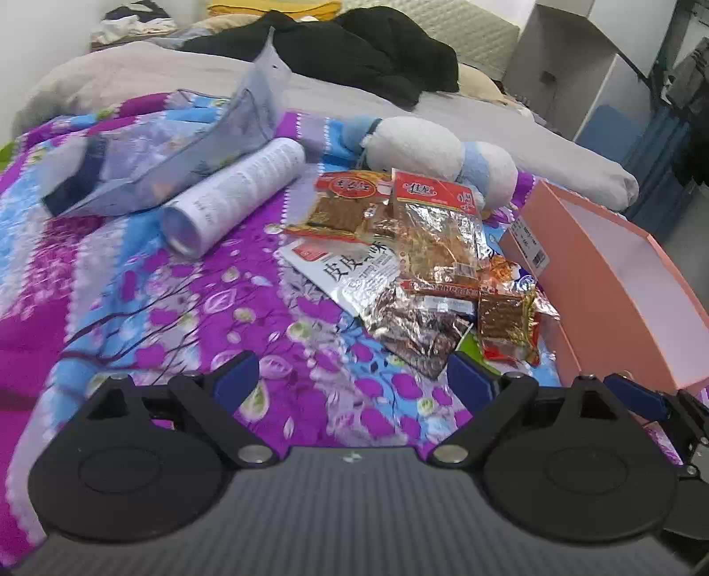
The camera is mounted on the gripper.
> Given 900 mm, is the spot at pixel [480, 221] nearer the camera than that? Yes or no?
Yes
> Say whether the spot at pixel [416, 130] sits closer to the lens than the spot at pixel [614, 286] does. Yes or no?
No
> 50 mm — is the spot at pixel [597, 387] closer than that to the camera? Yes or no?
No
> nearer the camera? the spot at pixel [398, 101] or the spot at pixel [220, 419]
The spot at pixel [220, 419]
